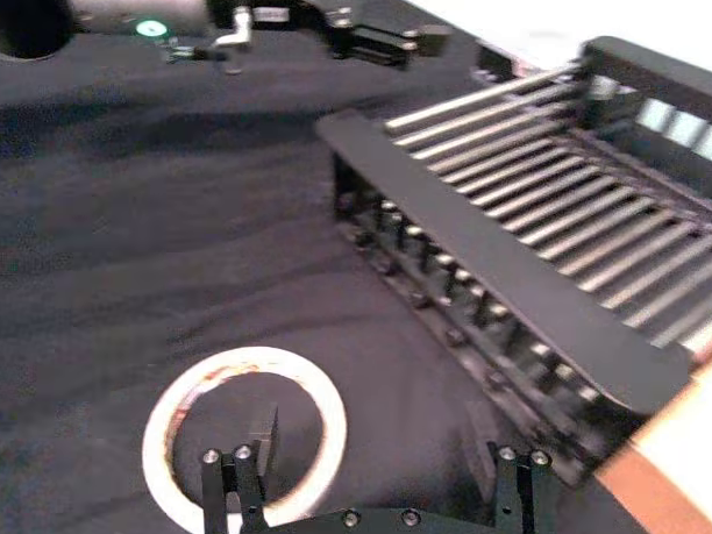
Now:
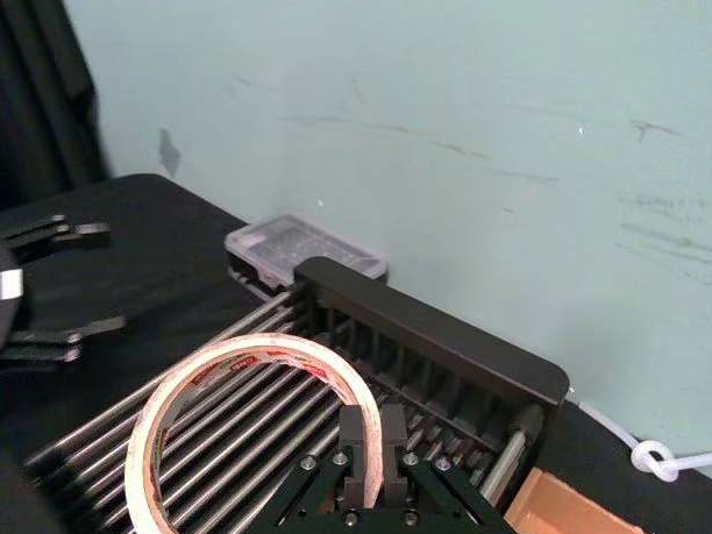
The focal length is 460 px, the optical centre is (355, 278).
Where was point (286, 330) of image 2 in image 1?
[554, 112]
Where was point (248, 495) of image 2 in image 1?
[514, 231]
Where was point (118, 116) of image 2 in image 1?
out of view
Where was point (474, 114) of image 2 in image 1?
out of view
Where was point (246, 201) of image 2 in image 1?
[488, 13]
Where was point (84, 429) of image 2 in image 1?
[404, 121]
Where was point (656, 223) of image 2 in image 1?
out of view
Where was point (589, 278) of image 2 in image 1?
out of view
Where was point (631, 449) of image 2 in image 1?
out of view
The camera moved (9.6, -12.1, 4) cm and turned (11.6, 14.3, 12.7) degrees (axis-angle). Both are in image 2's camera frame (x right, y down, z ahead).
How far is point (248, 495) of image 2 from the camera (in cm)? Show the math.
Same point in image 1: (514, 231)
Lens distortion: small
Corrected for the turn = (514, 231) rotated by (-11.6, -14.3, -12.7) degrees = (390, 305)
Shift in y = 305 - 495 = -190 px
Pixels from centre = 305 - 278 = 27 px
Depth = (focal length * move down - pixels from centre * move ahead) / shift = (460 * (-12.1) - 27 * 4) / (-190) = (-5566 - 108) / (-190) = -5674 / (-190) = 29.9 cm
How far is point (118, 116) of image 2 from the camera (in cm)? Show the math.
Same point in image 1: out of view, so can't triangulate
Estimated depth ≈ 80.5 cm
